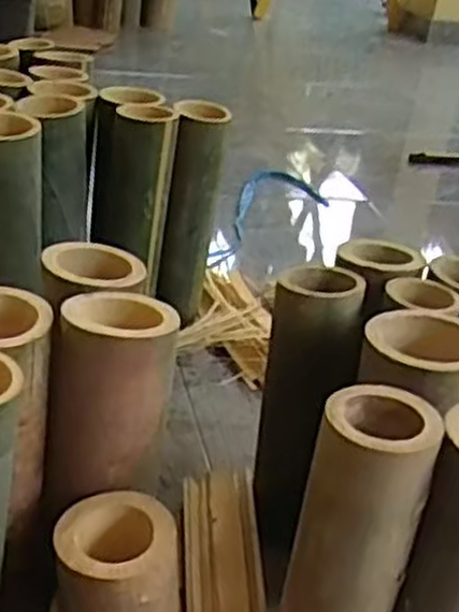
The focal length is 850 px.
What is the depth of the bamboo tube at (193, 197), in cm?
110.2
